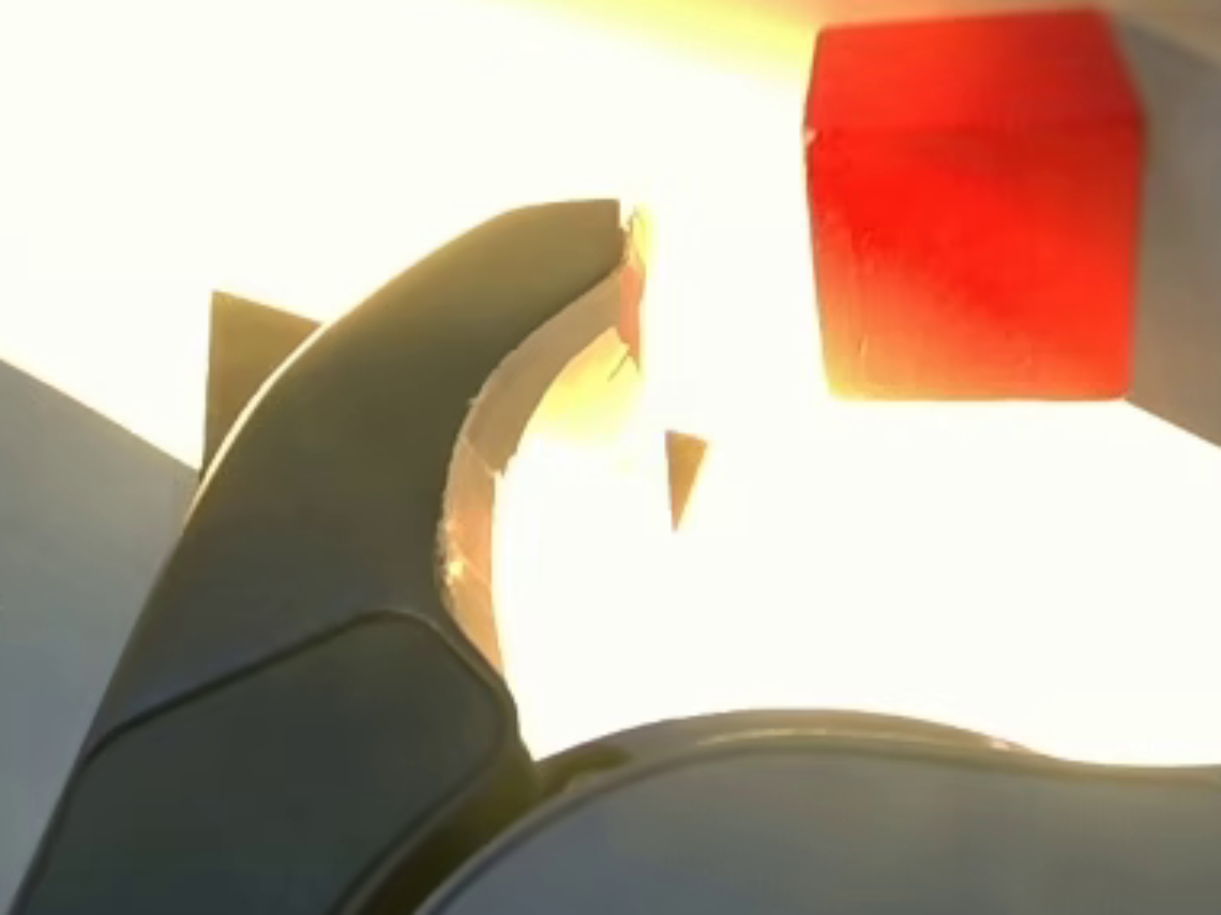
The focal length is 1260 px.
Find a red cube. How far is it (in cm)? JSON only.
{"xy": [971, 146], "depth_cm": 14.7}
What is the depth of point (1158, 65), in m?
0.176
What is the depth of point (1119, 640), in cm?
23.3
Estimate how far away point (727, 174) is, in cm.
19.8
